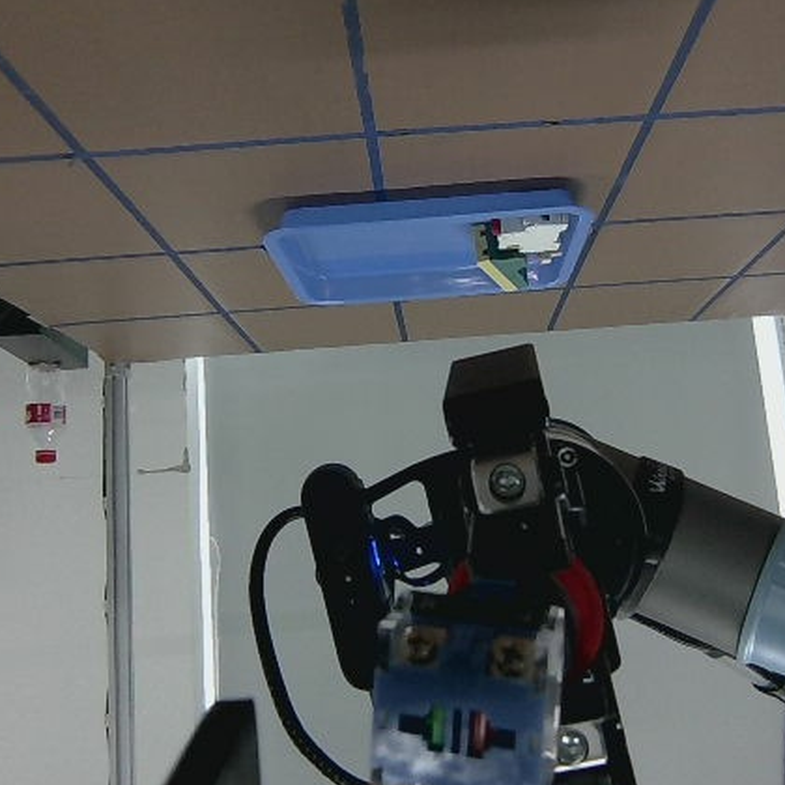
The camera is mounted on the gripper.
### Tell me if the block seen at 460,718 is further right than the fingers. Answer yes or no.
No.

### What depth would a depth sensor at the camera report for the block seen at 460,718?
Approximately 14.0 cm.

